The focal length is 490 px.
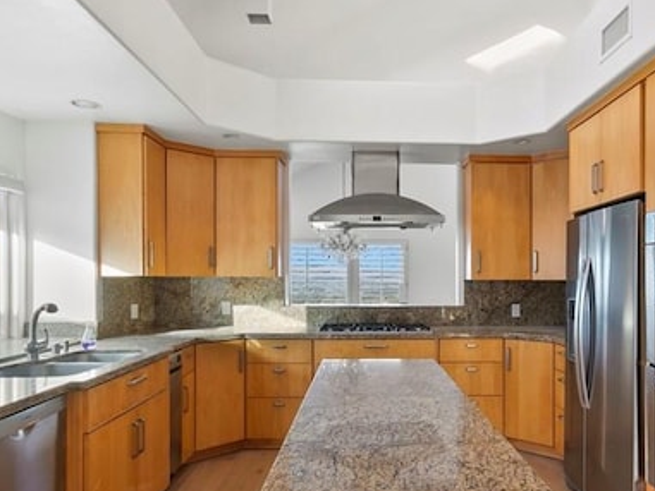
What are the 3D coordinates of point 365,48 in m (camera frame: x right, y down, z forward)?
(0.26, -1.22, 3.14)

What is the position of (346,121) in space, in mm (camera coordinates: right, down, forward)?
(163, -892, 3632)

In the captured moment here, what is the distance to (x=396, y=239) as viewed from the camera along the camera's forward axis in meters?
7.84

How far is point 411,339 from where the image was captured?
3567 millimetres

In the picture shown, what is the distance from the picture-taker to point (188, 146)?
154 inches

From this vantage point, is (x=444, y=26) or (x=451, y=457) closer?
(x=451, y=457)

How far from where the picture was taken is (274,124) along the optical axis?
11.9 ft

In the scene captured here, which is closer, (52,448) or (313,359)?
(52,448)

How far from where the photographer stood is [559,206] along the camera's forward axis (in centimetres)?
364

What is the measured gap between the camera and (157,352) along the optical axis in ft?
9.36

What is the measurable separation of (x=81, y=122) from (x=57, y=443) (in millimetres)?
2088

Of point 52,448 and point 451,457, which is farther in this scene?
point 52,448

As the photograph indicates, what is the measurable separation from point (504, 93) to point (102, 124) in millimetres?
2684

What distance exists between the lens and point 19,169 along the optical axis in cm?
334

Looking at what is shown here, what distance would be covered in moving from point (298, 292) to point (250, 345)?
14.4 ft

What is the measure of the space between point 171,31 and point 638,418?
10.0 ft

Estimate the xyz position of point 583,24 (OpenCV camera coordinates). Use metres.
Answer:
(1.44, -1.23, 2.63)

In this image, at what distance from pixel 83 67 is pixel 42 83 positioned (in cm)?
35

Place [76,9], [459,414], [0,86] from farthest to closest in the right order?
1. [0,86]
2. [76,9]
3. [459,414]

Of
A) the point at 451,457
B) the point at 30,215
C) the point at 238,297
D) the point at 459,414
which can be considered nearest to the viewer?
the point at 451,457

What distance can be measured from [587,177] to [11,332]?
3565 mm

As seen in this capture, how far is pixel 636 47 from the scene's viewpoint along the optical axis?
2085 millimetres

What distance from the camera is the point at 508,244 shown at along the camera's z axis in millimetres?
3789
